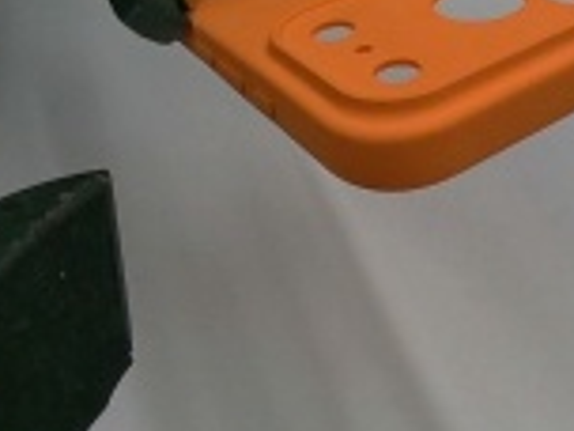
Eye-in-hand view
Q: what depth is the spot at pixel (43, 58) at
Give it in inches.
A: around 13.5 in
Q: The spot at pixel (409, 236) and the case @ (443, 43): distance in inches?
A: around 5.9 in
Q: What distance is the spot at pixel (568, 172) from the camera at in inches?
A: around 11.9 in
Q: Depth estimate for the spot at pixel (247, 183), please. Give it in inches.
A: around 11.7 in
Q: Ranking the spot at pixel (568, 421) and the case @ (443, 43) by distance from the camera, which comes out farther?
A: the spot at pixel (568, 421)
